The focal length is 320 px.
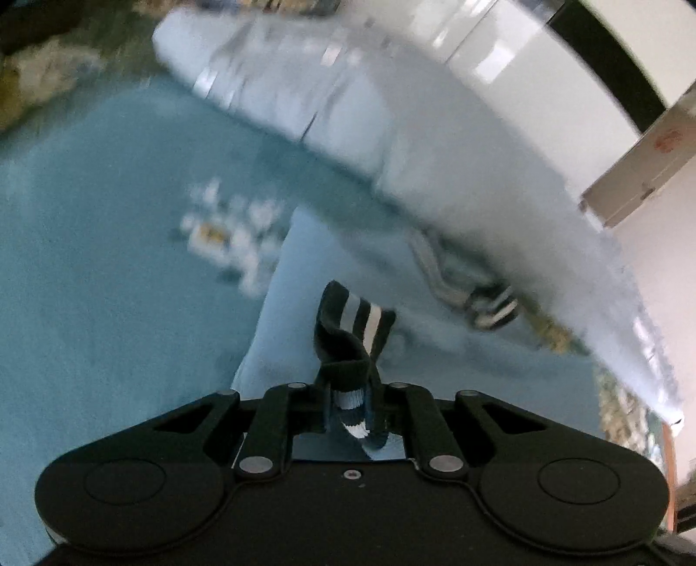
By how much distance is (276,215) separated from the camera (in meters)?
0.271

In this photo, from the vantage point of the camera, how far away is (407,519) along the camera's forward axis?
0.149ft

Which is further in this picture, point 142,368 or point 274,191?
point 274,191

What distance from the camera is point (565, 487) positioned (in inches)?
1.77

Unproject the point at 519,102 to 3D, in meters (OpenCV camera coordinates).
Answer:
(0.796, -0.906, 1.221)

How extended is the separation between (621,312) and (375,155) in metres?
0.625

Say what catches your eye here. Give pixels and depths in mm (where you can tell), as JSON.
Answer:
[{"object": "striped cuff", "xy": [357, 322]}, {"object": "cardboard box", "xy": [644, 166]}, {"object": "pale blue sleeve", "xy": [287, 314], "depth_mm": 199}]

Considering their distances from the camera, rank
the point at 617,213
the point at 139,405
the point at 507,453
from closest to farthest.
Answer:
the point at 507,453 < the point at 139,405 < the point at 617,213

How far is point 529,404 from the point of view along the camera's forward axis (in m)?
0.237

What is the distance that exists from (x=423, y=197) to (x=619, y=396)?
54.5cm

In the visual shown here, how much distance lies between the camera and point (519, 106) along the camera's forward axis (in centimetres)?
123.6

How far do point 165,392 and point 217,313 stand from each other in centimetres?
6.4

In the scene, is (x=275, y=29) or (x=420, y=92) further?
(x=420, y=92)

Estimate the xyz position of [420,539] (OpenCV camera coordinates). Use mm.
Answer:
(11, 40, 41)

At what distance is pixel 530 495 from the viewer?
4.6cm

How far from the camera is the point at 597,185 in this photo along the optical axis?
2424 millimetres

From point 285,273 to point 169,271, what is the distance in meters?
0.083

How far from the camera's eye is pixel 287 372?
0.597 ft
